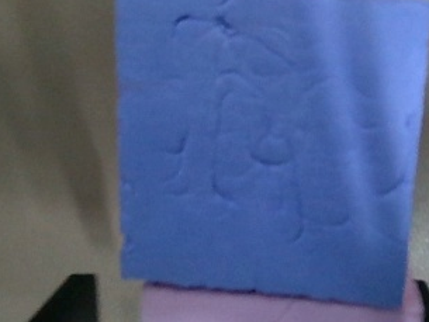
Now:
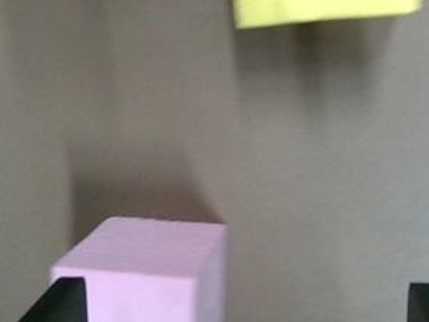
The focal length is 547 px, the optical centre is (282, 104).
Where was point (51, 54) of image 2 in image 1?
out of view
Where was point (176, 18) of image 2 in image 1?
out of view
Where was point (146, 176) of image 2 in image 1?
out of view
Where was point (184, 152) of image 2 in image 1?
out of view
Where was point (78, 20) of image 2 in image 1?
out of view
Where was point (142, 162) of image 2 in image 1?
out of view
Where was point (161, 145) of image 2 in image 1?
out of view
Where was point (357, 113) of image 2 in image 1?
out of view
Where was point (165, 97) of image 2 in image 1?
out of view
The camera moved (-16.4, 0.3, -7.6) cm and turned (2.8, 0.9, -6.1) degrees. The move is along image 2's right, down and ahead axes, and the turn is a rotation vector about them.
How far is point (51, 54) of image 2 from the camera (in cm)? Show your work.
Match in image 1: out of view, so can't triangulate
Depth by eye ≈ 26.0 cm
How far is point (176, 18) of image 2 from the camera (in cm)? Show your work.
Match in image 1: out of view, so can't triangulate
Depth by eye ≈ 25.2 cm
